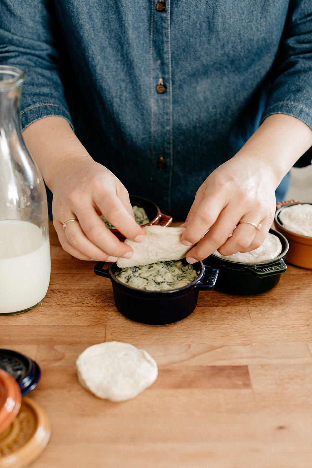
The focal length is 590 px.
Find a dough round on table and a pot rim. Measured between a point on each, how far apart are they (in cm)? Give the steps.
Dough round on table: at (116, 370), depth ≈ 58.2 cm
Pot rim: at (163, 292), depth ≈ 62.1 cm
Offset in the image plane ≈ 8.8 cm
Depth offset = 62.1 - 58.2 = 3.9 cm
Total distance = sqrt(offset in the image plane^2 + depth offset^2) = sqrt(8.8^2 + 3.9^2) = 9.6 cm
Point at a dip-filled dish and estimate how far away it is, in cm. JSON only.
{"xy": [157, 278], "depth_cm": 66.5}
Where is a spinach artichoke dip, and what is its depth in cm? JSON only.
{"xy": [157, 276], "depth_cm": 66.8}
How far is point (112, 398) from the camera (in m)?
0.560
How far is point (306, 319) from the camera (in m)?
0.672
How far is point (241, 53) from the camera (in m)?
0.825
